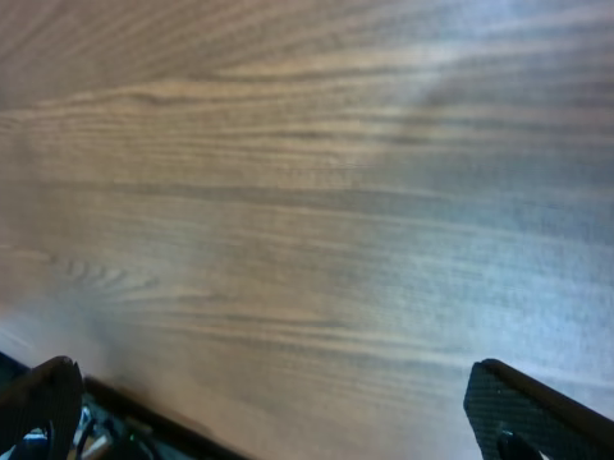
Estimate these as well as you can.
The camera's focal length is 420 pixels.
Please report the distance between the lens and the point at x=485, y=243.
207 mm

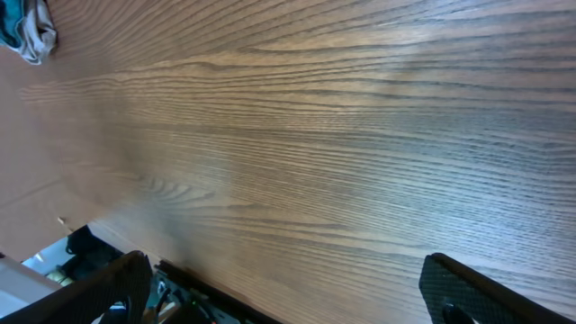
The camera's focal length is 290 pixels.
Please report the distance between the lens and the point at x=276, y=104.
257 mm

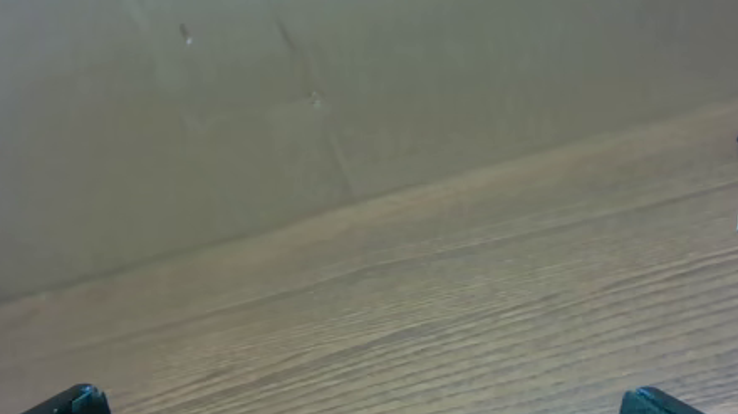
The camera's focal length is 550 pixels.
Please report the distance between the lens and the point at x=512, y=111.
589 mm

